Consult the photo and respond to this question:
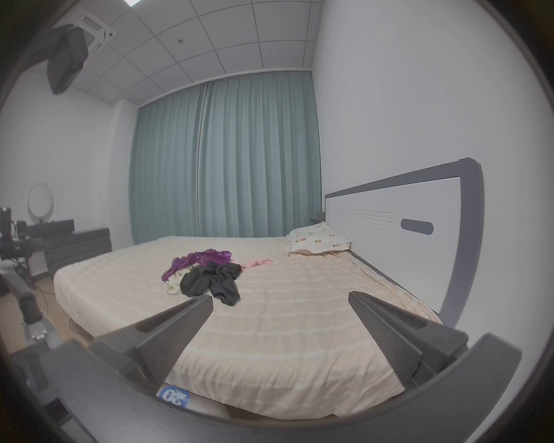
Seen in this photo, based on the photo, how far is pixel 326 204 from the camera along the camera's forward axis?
154.6cm

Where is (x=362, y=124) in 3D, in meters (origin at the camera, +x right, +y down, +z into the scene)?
(0.513, -0.583, 0.723)

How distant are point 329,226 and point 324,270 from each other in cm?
73.4

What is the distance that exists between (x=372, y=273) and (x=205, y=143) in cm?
240.9

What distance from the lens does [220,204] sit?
6.493ft

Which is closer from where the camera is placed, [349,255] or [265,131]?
[349,255]

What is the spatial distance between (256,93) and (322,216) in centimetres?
203.2

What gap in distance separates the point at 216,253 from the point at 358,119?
1.179m

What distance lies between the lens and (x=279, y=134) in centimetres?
184.8

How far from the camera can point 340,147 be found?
3.685 ft

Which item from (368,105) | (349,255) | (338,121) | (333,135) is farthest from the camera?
(333,135)

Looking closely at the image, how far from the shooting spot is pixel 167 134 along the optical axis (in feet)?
6.251

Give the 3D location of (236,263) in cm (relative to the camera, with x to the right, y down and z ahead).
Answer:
(-24.2, 25.0, 87.9)

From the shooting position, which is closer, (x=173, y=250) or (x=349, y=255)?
(x=349, y=255)

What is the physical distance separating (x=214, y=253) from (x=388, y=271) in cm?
86.5

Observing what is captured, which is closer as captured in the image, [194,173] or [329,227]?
[329,227]

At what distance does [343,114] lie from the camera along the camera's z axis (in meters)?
0.967

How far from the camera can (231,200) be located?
1.967 m

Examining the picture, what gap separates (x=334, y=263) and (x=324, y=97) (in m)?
1.765

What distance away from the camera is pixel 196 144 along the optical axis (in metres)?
1.903

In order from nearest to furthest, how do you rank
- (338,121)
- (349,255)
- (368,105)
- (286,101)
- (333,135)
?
(368,105) < (349,255) < (338,121) < (333,135) < (286,101)

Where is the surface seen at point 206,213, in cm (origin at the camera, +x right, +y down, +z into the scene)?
(-99.6, -12.2, 200.1)

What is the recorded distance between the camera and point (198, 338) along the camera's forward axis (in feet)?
1.035
